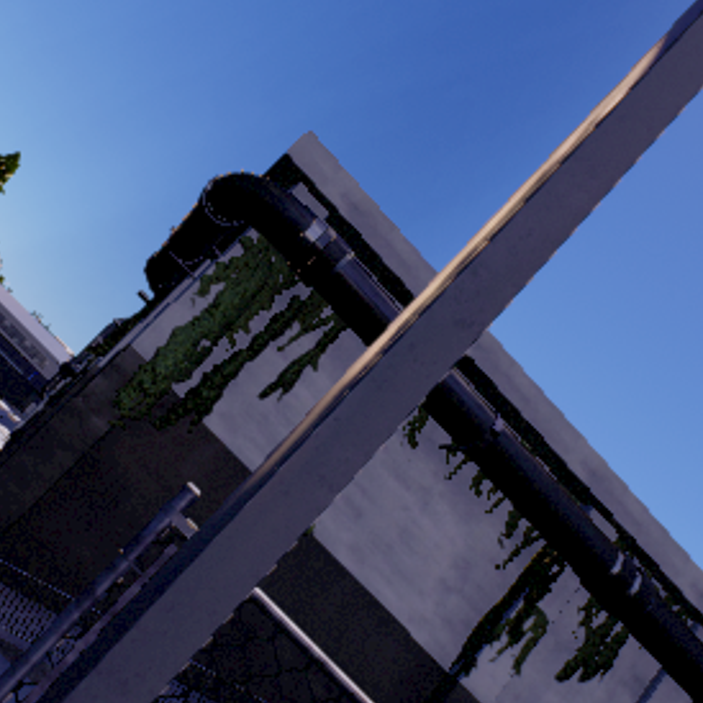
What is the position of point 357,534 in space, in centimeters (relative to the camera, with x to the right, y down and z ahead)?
(7, 394, 1793)

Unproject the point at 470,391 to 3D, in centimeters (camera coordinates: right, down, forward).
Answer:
(241, 80, 1738)

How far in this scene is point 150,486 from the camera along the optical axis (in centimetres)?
1637

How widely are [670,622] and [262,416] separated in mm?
9981

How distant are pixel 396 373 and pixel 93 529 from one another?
14960 millimetres

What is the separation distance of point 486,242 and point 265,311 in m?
15.2

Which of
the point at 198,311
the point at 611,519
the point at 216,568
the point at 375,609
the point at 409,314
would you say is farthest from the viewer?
the point at 611,519

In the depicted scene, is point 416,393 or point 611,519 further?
point 611,519

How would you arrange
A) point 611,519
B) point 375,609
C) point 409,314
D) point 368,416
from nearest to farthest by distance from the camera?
point 368,416, point 409,314, point 375,609, point 611,519

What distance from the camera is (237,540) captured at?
2.14 metres

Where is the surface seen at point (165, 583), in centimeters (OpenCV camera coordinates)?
(-48, 59, 209)

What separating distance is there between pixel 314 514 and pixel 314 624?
1616 cm

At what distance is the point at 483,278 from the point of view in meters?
2.45

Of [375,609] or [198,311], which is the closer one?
[198,311]

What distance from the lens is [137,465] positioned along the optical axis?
1629 centimetres

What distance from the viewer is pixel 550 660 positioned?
1912 centimetres

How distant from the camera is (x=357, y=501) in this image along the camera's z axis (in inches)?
708

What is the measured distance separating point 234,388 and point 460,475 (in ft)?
18.3

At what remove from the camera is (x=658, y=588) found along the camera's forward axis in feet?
66.4

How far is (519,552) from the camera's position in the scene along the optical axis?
19.3 m

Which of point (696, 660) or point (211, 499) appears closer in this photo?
point (211, 499)

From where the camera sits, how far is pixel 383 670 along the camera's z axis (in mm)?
17971

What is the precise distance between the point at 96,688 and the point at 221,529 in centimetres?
48
